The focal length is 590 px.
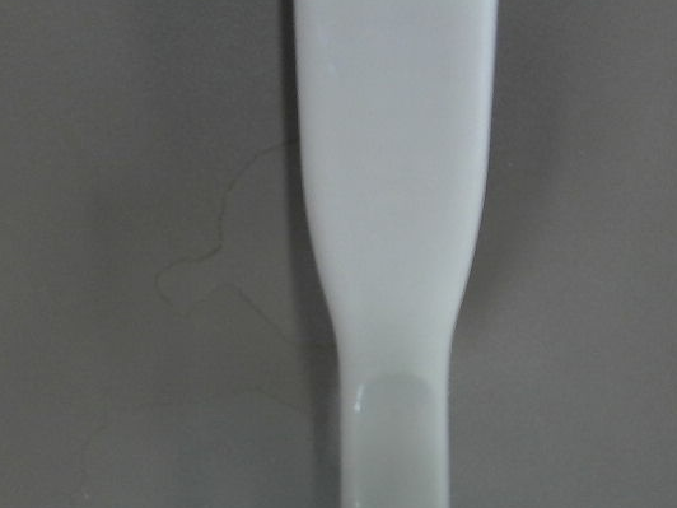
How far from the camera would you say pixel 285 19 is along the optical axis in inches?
6.60

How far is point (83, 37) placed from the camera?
16.6cm

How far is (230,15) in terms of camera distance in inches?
6.55

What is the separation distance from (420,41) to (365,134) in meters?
0.025

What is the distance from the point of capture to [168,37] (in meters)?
0.167

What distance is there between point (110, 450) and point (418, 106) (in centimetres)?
15.4

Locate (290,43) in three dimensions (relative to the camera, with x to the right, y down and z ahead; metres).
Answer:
(-0.014, -0.061, 0.169)

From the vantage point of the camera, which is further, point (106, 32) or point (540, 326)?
point (540, 326)

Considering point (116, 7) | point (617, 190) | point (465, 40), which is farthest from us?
point (617, 190)

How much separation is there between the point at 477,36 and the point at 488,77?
11 mm

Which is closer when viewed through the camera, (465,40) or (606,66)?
(465,40)

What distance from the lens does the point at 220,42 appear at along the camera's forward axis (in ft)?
0.551

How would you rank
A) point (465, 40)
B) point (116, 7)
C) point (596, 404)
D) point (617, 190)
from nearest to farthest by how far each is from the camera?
point (465, 40), point (116, 7), point (617, 190), point (596, 404)

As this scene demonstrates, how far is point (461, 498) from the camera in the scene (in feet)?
0.699

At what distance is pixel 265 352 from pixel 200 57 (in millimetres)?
94

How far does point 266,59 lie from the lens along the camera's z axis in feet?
0.558

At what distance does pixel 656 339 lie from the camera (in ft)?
0.656

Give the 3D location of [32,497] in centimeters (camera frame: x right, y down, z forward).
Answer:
(-10.7, 8.5, 20.5)

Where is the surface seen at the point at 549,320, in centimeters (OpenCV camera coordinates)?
(7.0, 2.2, 19.6)

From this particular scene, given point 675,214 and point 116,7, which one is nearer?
point 116,7

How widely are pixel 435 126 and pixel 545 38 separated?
0.193 ft

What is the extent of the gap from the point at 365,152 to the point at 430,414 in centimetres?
6.6

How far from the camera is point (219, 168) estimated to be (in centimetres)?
17.8
